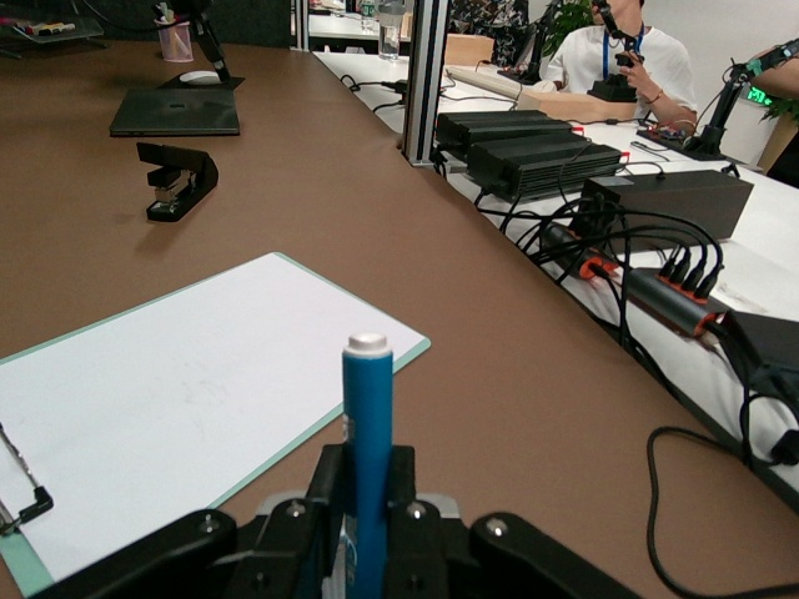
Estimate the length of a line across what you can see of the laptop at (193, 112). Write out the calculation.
True size ≈ 21.5 cm
Edges: (117, 112), (236, 112)
Size in pixels = 236 − 117 = 119 px
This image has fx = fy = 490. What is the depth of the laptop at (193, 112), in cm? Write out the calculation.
Distance from the camera = focal length × true size ÷ size in pixels = 490 × 21.5 ÷ 119 = 88.5 cm
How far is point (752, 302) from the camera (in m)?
0.560
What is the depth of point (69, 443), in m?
0.310
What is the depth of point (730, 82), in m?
0.965
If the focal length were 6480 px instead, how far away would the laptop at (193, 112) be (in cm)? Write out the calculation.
Distance from the camera = focal length × true size ÷ size in pixels = 6480 × 21.5 ÷ 119 = 1170.8 cm
